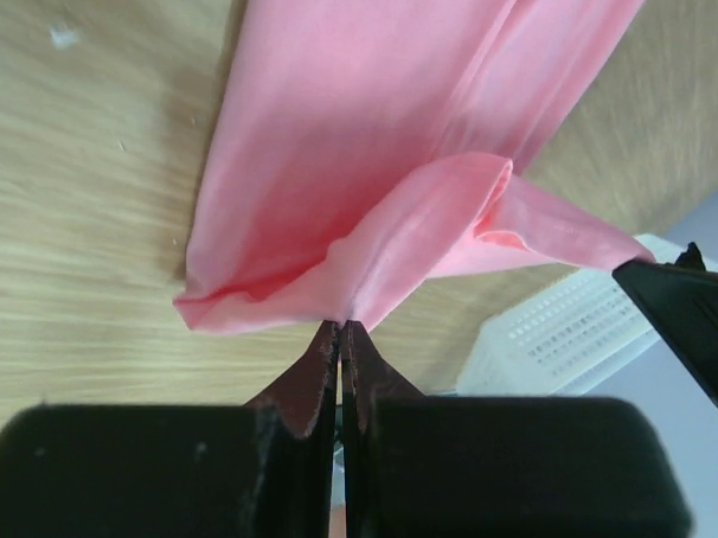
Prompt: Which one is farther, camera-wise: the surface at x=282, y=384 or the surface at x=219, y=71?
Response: the surface at x=219, y=71

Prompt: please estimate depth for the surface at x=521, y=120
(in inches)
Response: 10.3 inches

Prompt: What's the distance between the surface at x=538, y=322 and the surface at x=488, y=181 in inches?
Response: 14.2 inches

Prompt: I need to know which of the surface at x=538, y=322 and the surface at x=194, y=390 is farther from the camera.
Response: the surface at x=538, y=322

